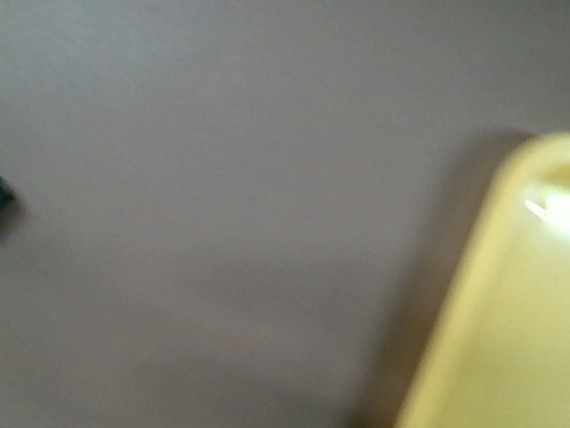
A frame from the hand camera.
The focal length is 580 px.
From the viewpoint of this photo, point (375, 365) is 34.8 centimetres away.
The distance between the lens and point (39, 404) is 34.4 centimetres.
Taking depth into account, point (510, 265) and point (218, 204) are 17.1 centimetres apart.
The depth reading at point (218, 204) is 33.6 centimetres.
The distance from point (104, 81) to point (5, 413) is 21.4 centimetres.
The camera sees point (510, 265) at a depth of 34.3 centimetres.
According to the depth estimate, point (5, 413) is 34.4 centimetres from the camera.
